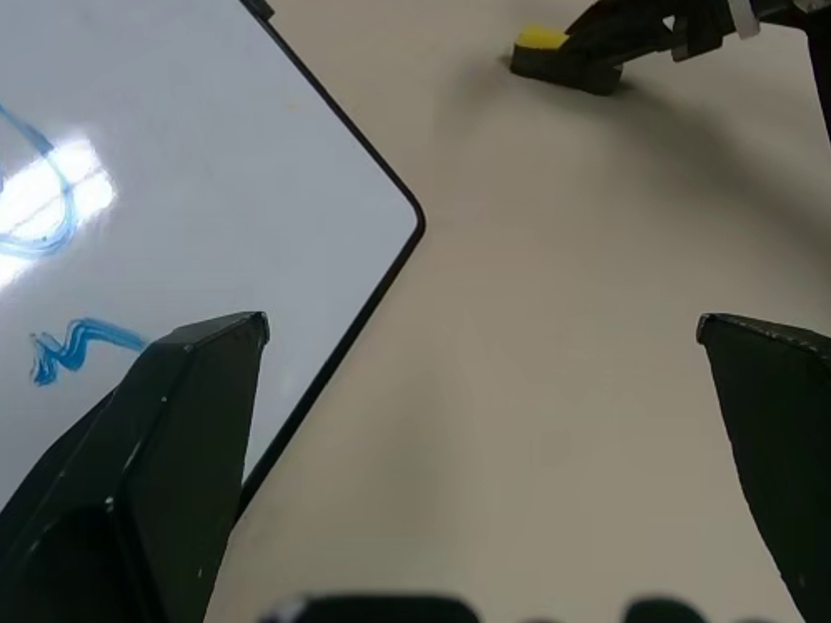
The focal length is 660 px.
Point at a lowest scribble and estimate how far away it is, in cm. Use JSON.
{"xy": [85, 343], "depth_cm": 16.5}
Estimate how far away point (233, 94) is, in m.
0.228
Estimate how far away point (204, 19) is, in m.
0.231
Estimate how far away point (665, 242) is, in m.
0.317
